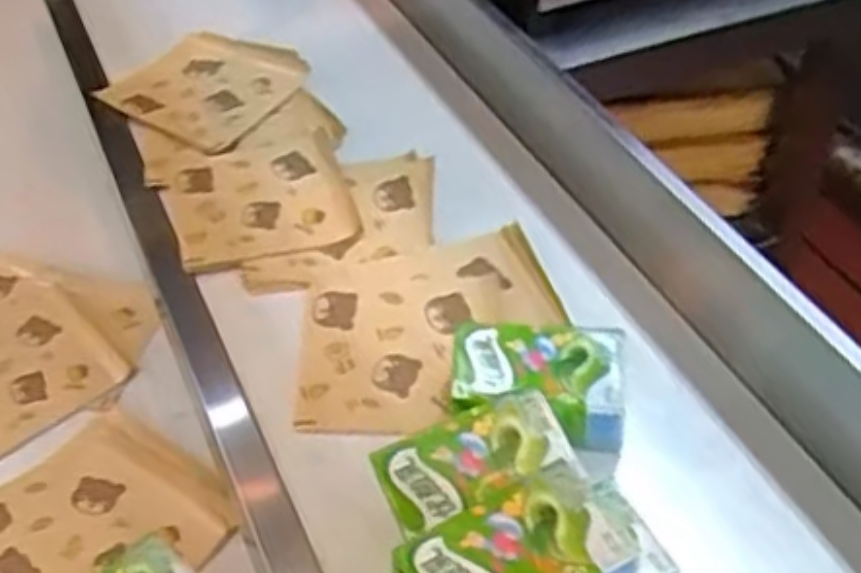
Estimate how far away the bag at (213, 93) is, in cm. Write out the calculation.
Edges: (94, 95), (307, 65)
True size ≈ 20.4 cm
Size in the image = √((307 - 94)² + (95 - 65)²) = 215 px
Focal length ≈ 1100 px
Distance from the camera = focal length · true size / size in the image = 1100 · 20.4 / 215 = 104.4 cm
